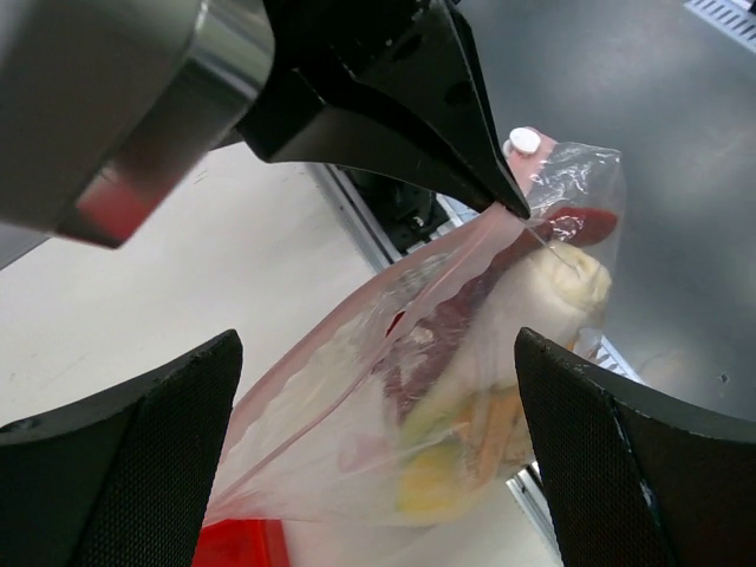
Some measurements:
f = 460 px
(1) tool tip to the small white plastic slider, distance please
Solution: The separation between the fingertips and the small white plastic slider measures 5.0 inches.
